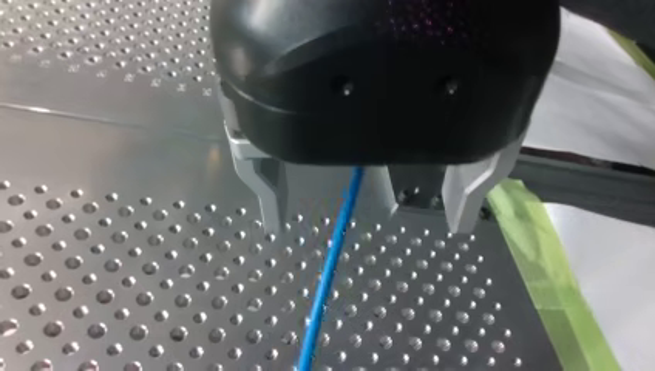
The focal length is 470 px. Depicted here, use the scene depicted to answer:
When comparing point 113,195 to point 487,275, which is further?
point 487,275

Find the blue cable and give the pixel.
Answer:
[329, 279]

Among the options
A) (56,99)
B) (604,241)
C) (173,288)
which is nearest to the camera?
(173,288)

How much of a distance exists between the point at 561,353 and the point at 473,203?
22.0 cm

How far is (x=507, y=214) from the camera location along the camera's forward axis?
396 millimetres

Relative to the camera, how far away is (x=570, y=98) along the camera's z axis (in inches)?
23.31

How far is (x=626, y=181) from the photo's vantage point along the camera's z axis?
507 millimetres

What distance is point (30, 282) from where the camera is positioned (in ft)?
0.812

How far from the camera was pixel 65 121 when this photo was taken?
1.070ft

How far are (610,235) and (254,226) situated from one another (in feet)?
1.046

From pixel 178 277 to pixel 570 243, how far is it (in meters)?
0.313

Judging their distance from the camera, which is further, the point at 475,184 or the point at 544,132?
the point at 544,132

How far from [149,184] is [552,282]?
0.995 ft

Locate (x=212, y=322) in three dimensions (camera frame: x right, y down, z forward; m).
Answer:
(-0.067, 0.068, 0.262)

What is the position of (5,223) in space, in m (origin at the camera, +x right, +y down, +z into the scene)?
(-0.185, 0.013, 0.266)

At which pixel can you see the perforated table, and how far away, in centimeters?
(116, 296), 25.6 centimeters

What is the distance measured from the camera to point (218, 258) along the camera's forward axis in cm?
29.0

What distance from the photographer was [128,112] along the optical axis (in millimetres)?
350

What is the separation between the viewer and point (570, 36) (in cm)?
75.8
